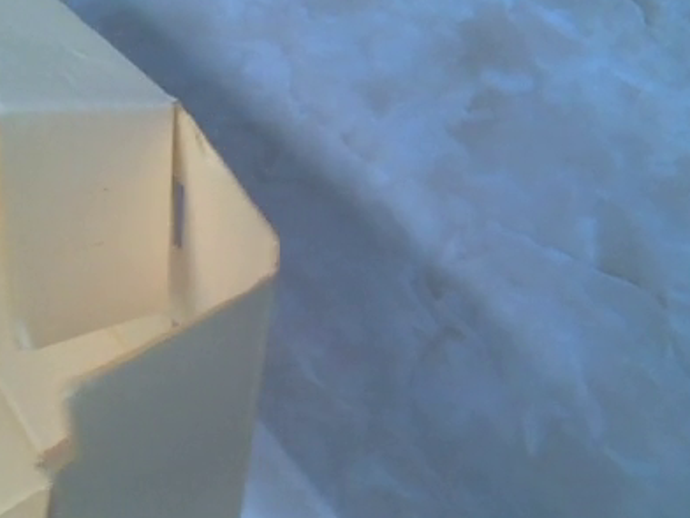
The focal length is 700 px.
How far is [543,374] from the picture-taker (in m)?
0.275

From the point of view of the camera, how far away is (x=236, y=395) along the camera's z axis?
0.457 ft

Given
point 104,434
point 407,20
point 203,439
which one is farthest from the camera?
point 407,20

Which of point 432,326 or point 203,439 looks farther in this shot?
point 432,326

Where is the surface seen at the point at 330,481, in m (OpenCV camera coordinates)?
(-0.005, 0.078, 0.239)

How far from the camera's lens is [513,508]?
0.247 metres

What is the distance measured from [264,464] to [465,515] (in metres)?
0.072

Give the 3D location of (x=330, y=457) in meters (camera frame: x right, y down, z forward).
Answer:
(-0.005, 0.070, 0.243)

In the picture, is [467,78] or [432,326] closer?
[432,326]

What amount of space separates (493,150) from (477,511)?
0.532 ft

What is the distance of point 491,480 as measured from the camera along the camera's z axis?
9.85 inches

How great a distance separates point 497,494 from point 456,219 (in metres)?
0.115

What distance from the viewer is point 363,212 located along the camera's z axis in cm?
29.7

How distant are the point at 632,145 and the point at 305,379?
0.199 meters

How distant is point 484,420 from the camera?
261mm

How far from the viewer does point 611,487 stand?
0.257 metres

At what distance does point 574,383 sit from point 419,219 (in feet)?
0.297

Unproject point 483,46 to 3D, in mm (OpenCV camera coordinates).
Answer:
(68, -106, 359)

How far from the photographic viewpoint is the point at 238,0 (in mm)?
346

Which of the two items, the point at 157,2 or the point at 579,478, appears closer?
the point at 579,478

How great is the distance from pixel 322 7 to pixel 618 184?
0.542 ft

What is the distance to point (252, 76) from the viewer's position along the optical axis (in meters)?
0.323

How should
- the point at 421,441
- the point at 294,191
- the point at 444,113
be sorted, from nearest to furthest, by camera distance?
the point at 421,441, the point at 294,191, the point at 444,113
